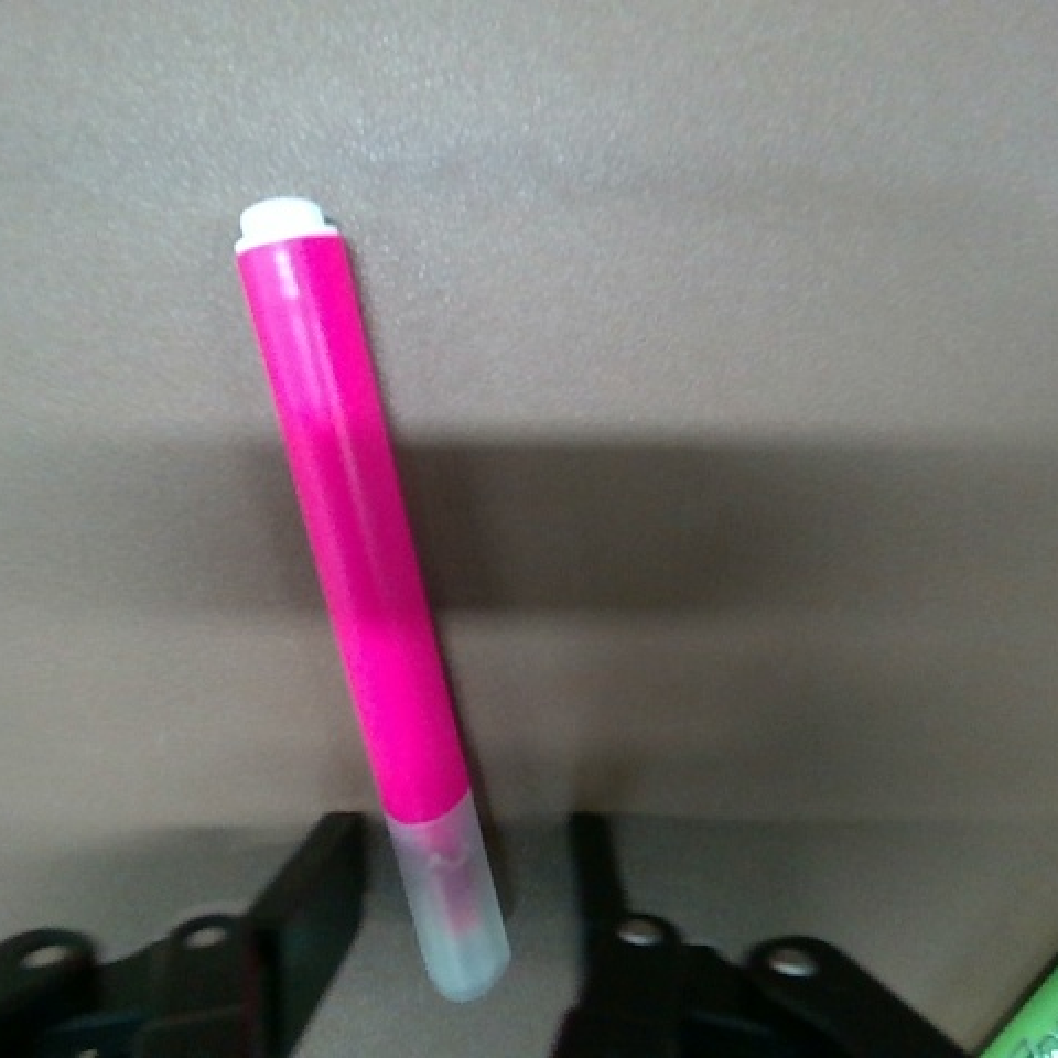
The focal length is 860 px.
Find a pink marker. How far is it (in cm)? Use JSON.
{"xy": [292, 252], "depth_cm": 11.7}
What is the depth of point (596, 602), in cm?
14.3
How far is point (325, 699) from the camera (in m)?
0.145
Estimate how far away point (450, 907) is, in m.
0.145
